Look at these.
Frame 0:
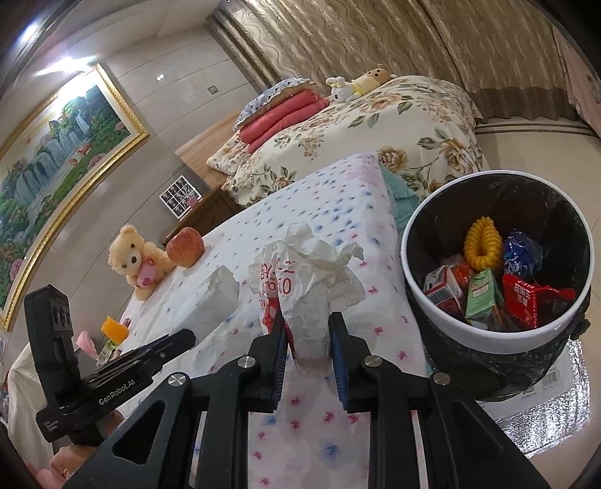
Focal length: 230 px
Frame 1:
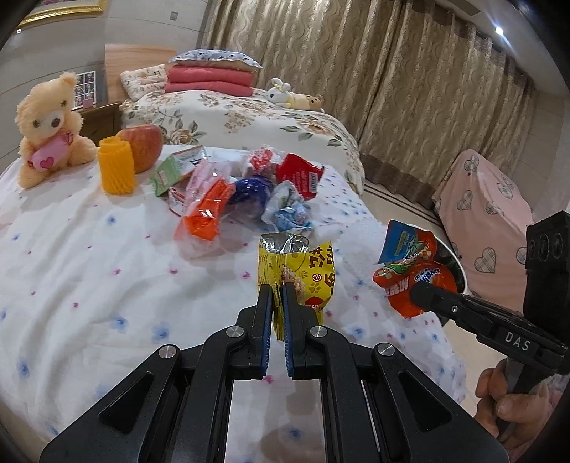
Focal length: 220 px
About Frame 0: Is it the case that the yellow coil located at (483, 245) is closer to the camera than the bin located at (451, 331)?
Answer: no
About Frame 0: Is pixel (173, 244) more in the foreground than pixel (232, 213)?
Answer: yes
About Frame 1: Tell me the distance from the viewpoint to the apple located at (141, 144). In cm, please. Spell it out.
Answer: twenty-seven centimetres
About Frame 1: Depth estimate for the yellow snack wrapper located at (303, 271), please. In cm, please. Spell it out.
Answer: thirteen centimetres
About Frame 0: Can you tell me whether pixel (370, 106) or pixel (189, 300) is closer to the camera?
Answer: pixel (189, 300)
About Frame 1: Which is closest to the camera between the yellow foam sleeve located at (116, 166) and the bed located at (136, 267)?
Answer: the bed
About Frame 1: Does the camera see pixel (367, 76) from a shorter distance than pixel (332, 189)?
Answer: no
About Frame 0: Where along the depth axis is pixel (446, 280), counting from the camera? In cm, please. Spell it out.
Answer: twenty centimetres
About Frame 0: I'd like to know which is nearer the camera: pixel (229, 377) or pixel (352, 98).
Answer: pixel (229, 377)
